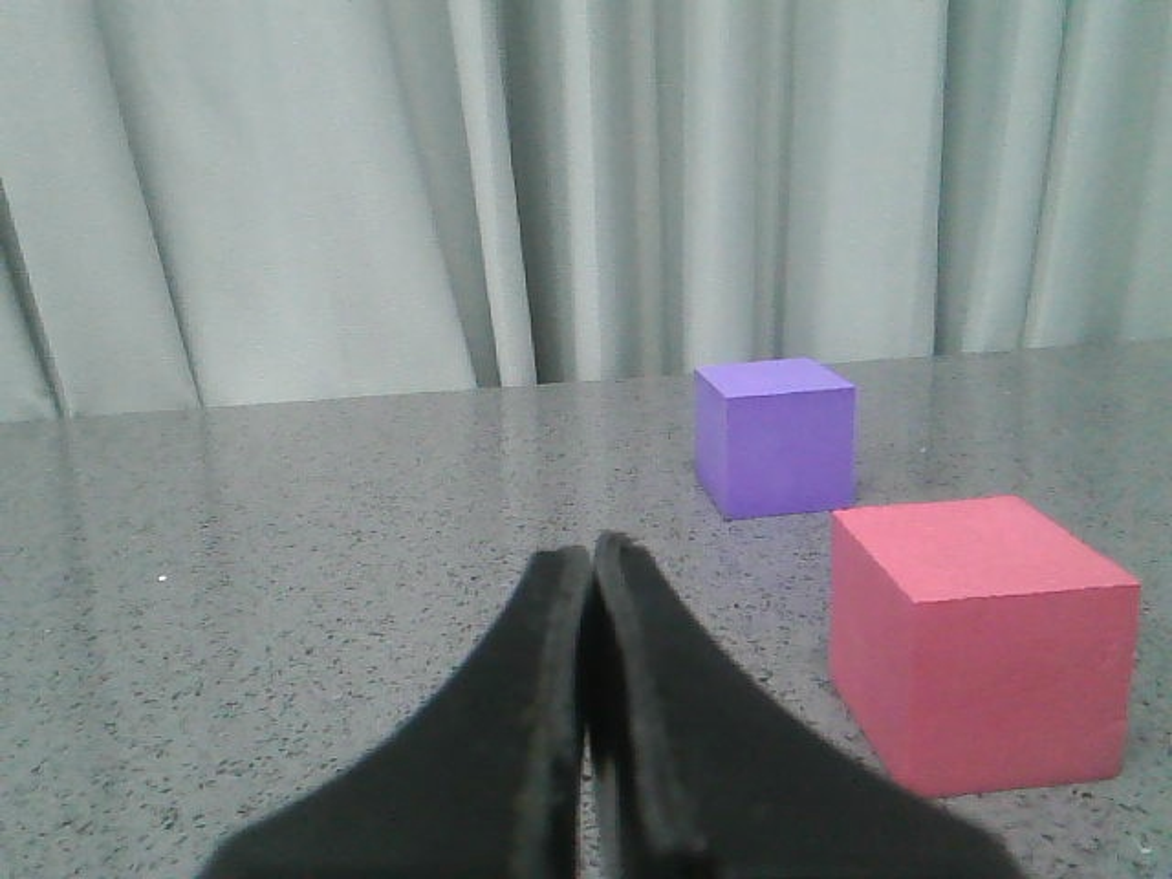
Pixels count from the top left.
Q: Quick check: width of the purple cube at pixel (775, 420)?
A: around 0.078 m
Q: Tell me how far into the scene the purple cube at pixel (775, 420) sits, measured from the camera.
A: around 0.406 m
